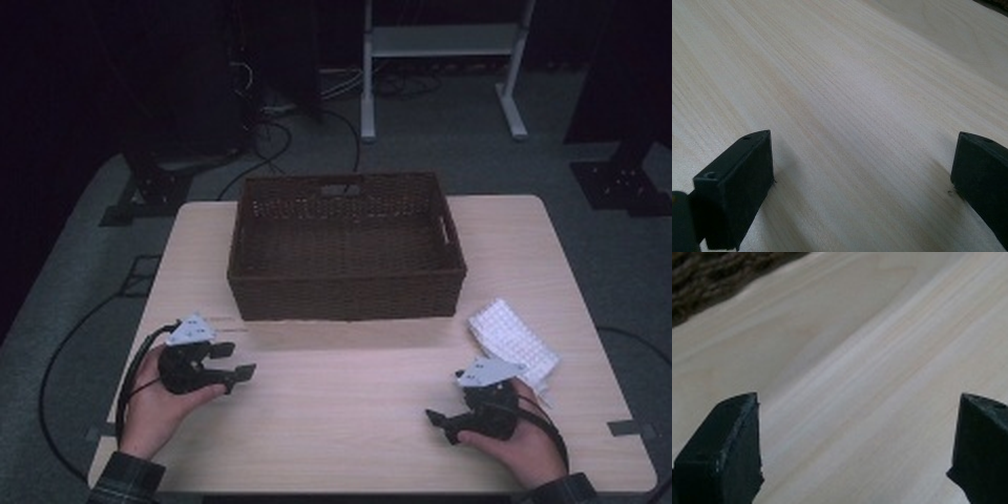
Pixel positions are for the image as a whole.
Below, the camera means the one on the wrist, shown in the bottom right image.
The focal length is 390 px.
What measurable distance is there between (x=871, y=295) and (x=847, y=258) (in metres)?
0.03

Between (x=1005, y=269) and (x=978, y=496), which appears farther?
(x=1005, y=269)

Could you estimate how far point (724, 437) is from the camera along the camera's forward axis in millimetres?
76

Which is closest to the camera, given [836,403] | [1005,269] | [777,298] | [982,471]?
[982,471]

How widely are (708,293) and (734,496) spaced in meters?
0.14

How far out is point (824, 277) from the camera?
223mm

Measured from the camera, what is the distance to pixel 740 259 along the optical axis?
194 mm

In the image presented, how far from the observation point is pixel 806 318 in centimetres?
20.5

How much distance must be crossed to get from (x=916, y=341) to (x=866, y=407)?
0.164ft

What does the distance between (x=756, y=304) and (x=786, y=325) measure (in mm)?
21

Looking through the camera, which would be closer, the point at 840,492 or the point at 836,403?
the point at 840,492

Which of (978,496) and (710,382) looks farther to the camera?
(710,382)

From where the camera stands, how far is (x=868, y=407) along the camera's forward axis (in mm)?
180

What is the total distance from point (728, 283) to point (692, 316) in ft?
0.08

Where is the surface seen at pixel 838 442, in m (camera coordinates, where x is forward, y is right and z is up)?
(0.169, -0.001, -0.029)

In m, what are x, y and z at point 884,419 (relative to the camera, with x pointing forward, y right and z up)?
(0.178, 0.020, -0.019)

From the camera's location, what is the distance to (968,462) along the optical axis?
0.311 feet

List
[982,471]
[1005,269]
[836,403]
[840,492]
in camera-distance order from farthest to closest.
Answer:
[1005,269] > [836,403] > [840,492] > [982,471]

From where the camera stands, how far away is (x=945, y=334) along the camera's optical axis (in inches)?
8.31

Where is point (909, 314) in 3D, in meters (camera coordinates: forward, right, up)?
(0.216, 0.038, 0.035)

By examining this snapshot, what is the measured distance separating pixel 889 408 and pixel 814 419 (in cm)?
3.6

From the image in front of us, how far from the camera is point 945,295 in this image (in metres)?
0.23

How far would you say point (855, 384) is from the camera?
7.34 inches
